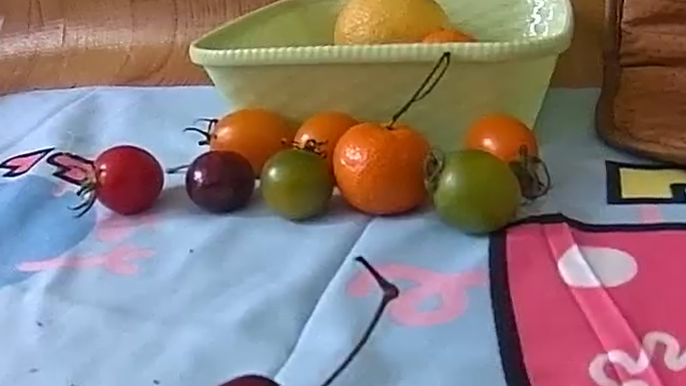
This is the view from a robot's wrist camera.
Would someone who claims the green tomato located at [474, 189] lies left of the image centre be mistaken? yes
Seen through the back of a slide of this image, which side holds the green tomato located at [474, 189], left or right? left
